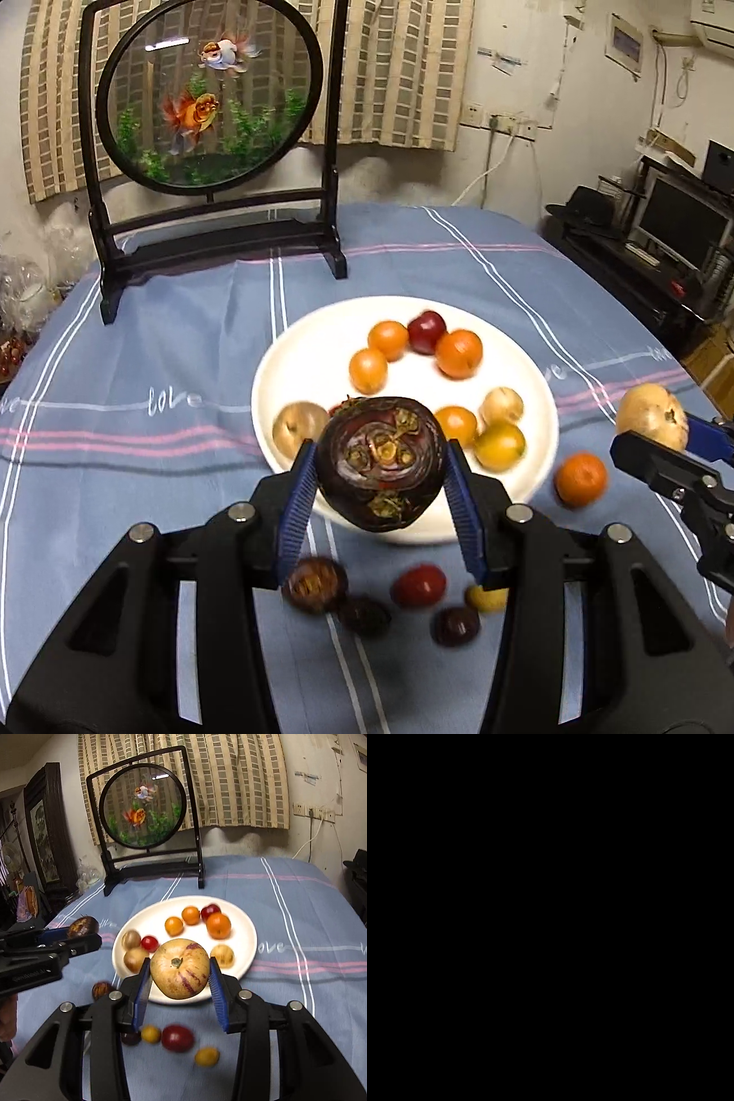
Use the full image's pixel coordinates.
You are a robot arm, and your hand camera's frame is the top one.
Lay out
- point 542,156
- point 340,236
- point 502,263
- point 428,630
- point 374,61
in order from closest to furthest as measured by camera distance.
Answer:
1. point 428,630
2. point 502,263
3. point 340,236
4. point 374,61
5. point 542,156

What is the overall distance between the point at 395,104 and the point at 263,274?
68.7 centimetres

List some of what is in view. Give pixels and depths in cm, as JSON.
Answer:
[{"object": "orange", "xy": [581, 479], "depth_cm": 22.3}, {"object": "black stand", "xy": [334, 202], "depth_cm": 45.2}, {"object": "white plate", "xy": [295, 362], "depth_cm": 31.1}, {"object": "dark purple mangosteen", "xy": [383, 464], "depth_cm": 10.1}, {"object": "red fruit", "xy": [419, 586], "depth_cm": 17.5}]

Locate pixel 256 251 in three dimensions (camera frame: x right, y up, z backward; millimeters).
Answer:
(-175, 180, -508)

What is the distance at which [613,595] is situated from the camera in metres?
0.044

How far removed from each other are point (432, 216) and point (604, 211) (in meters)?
0.874

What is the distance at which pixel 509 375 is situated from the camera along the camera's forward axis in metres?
0.321

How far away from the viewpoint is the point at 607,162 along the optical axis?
1.080 meters

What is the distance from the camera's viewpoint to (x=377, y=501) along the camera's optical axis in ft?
0.322

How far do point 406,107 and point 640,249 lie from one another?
36.84 inches

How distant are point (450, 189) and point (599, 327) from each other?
2.986ft

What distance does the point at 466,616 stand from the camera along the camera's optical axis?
161 millimetres

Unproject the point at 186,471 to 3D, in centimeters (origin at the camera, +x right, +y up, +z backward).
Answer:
(-14.2, -8.3, -23.9)

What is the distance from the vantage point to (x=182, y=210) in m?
0.389

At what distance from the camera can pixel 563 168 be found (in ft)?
3.582

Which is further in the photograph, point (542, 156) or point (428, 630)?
point (542, 156)

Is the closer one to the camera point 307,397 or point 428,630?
point 428,630

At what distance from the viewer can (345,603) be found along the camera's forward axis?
169mm
